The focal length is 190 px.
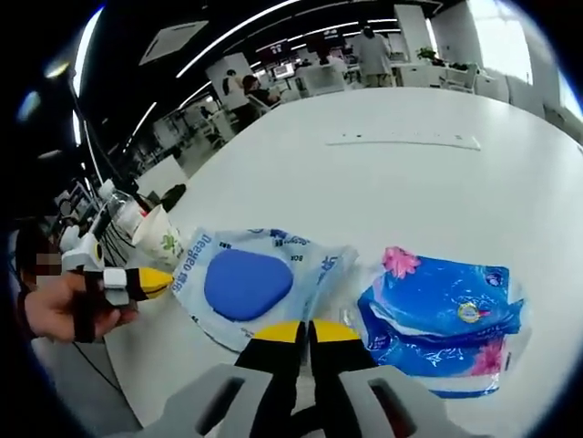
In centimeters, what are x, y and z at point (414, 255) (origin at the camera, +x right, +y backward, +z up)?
(9.9, -14.7, -2.3)

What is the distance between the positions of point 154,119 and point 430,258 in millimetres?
5578

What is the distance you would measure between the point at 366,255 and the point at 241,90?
3.229 metres

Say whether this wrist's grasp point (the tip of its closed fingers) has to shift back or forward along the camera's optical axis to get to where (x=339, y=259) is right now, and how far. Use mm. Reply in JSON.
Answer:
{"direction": "forward", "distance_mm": 33}

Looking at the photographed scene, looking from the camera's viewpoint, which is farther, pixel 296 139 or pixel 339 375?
pixel 296 139

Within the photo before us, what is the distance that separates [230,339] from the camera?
0.145m

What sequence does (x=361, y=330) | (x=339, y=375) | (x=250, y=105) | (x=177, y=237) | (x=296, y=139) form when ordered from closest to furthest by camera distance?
(x=339, y=375), (x=361, y=330), (x=177, y=237), (x=296, y=139), (x=250, y=105)

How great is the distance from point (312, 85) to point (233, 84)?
1.330m

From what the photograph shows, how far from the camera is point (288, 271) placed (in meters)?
0.175

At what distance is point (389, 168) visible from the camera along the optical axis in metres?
0.238

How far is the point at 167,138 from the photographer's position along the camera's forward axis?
3.586 metres

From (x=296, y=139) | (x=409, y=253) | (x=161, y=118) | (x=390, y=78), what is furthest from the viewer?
(x=161, y=118)

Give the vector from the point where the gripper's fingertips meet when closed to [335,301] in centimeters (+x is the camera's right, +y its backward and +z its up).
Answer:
(1.7, -2.2, -0.5)

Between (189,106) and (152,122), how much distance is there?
105.3 centimetres

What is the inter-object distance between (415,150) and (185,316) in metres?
0.401

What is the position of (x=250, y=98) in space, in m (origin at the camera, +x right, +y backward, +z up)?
(-0.679, -2.099, 1.770)

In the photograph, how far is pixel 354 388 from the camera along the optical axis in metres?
0.044

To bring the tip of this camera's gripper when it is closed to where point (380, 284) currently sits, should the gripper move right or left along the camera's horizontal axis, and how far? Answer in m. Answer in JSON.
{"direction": "right", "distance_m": 0.047}

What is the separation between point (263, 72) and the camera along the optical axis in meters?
2.648

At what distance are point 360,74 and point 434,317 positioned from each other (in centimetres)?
284.8

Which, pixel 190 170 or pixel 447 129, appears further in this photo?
pixel 190 170

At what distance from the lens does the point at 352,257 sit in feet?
0.542

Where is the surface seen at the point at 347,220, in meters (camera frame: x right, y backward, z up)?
(0.050, -0.203, 0.009)

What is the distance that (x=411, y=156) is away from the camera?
0.241 m

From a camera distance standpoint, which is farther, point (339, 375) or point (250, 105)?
point (250, 105)

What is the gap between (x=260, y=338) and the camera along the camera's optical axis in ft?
0.260

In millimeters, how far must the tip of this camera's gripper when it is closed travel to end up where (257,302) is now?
61
